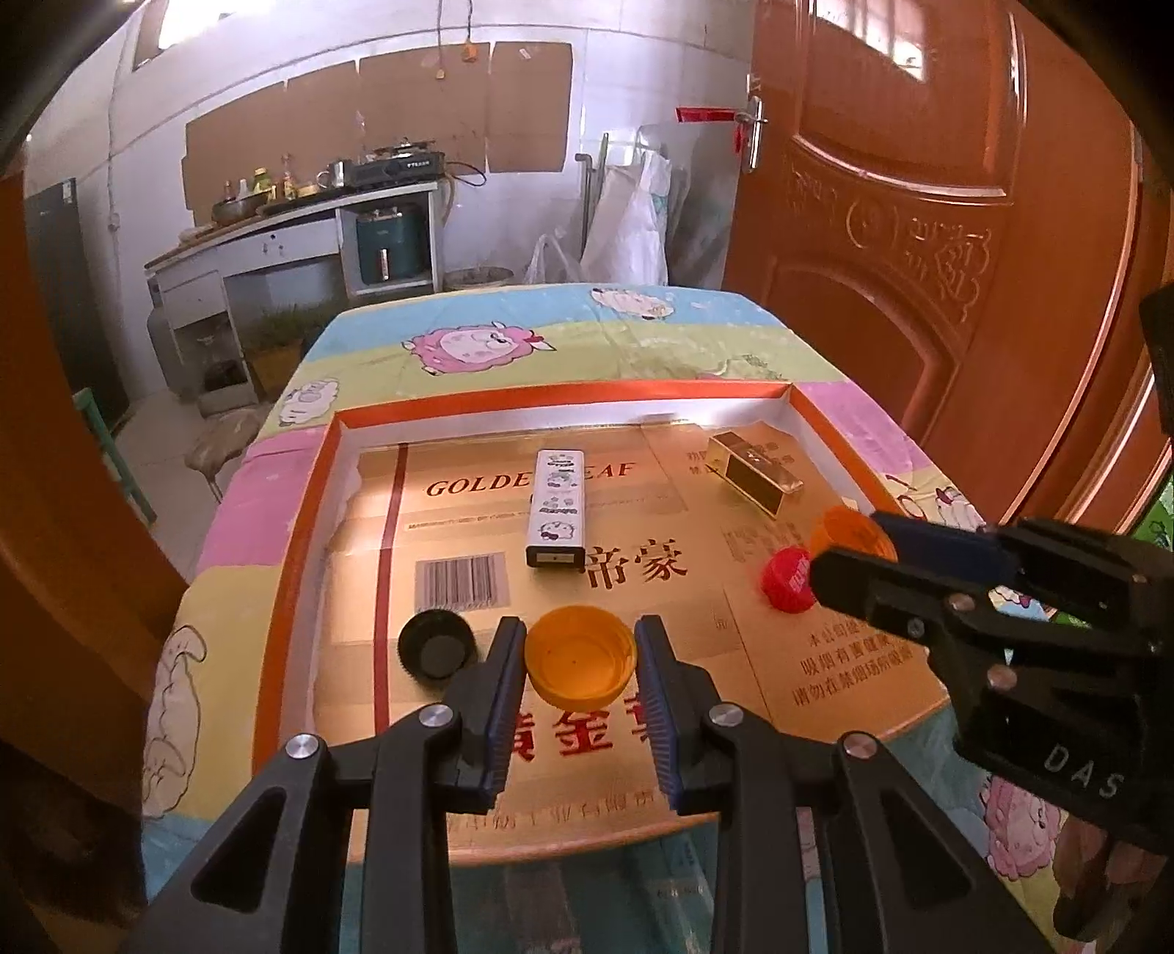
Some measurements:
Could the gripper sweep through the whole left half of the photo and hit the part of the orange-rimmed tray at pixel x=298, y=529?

yes

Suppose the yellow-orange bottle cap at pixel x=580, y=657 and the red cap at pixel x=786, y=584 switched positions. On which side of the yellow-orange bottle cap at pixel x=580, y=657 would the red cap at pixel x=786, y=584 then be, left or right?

left

